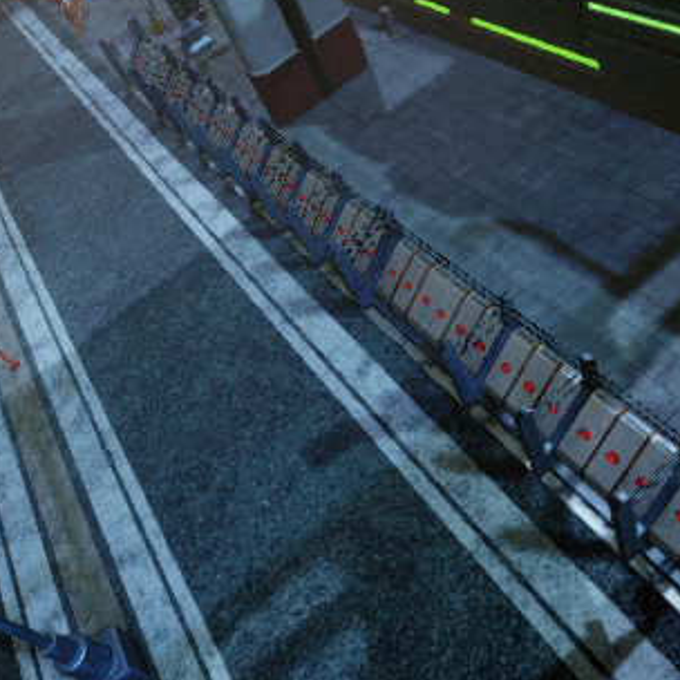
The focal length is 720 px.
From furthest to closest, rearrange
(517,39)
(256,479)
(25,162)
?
(25,162), (517,39), (256,479)

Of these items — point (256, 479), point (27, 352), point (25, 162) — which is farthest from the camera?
point (25, 162)

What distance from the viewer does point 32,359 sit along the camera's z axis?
40.9ft

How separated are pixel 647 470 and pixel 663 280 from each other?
9.44 feet

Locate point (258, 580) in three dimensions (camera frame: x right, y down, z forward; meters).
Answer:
(-0.94, 2.75, 8.40)

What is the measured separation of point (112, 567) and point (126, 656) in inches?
61.4

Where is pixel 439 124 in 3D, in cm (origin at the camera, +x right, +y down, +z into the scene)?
(171, -373, 1211)

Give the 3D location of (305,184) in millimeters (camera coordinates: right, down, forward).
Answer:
(-559, -2534, 11430)

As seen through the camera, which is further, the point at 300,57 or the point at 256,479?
the point at 300,57

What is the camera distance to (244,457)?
374 inches

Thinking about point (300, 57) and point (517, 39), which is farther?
point (517, 39)

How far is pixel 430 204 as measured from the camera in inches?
434

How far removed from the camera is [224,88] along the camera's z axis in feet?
51.3

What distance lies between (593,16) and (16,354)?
1082 centimetres

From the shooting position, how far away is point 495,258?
9.91 meters

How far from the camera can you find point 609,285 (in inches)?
353

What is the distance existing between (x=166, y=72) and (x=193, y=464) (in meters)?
9.88

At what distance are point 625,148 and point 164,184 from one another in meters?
8.61

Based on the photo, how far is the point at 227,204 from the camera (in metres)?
13.0

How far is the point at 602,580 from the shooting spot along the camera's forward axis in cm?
704

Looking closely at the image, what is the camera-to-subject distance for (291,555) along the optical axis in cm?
842

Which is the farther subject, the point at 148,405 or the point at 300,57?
the point at 300,57

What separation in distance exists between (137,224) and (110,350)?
10.0 feet
